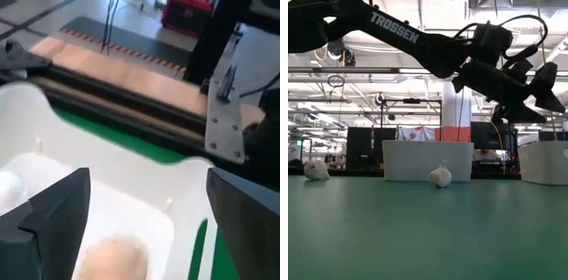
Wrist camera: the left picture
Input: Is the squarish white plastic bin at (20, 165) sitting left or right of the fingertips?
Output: left
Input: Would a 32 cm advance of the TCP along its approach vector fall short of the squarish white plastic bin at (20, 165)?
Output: no
